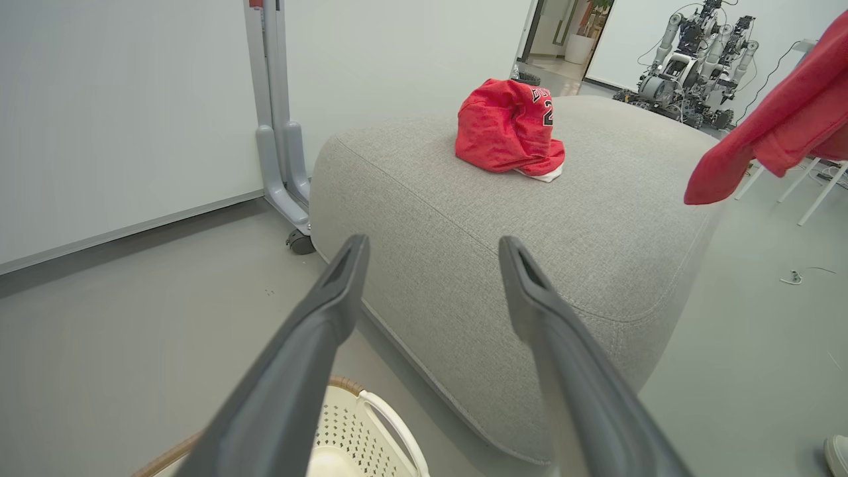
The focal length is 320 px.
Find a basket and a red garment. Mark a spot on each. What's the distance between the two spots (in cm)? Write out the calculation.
Basket: pixel (358, 449), depth ~ 41.3 cm
Red garment: pixel (505, 143), depth ~ 39.8 cm
Difference across the image ~ 43.3 cm
Depth difference = 41.3 - 39.8 = 1.5 cm
Distance = sqrt(difference across the image**2 + depth difference**2) = sqrt(43.3**2 + 1.5**2) = 43.3 cm
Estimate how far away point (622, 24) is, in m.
3.182
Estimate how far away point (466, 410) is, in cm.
39.8
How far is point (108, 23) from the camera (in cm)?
45.4
